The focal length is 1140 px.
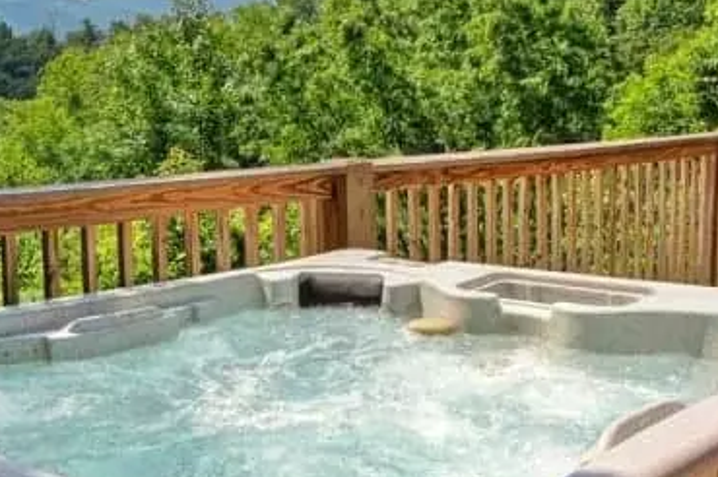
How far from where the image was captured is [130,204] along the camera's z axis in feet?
9.62

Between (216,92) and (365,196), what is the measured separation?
60.9ft

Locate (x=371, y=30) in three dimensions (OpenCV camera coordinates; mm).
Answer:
(195, -3518, 19460)

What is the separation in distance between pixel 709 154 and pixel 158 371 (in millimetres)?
3660

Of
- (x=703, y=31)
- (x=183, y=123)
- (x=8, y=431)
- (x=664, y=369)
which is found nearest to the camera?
(x=8, y=431)

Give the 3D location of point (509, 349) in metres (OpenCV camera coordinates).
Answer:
(0.34, 0.26, 2.65)

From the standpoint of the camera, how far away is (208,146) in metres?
21.5

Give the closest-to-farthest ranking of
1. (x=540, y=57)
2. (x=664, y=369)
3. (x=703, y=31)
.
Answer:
1. (x=664, y=369)
2. (x=703, y=31)
3. (x=540, y=57)

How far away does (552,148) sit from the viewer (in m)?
4.48

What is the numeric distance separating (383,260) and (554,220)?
1.58m

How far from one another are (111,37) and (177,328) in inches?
1000

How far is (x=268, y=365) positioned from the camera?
99.8 inches

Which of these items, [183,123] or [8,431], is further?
[183,123]

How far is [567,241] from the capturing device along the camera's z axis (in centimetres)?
467

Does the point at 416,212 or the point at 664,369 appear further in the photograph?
the point at 416,212

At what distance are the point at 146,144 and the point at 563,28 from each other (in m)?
8.41

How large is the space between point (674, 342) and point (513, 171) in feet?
6.15

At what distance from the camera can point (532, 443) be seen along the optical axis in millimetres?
2055

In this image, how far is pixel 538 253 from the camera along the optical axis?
4563 millimetres

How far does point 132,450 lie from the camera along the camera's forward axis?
77.9 inches

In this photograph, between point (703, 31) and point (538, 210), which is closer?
point (538, 210)

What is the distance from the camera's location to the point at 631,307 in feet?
8.56

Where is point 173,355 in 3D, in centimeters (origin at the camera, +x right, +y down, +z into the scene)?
(-42, 27, 257)
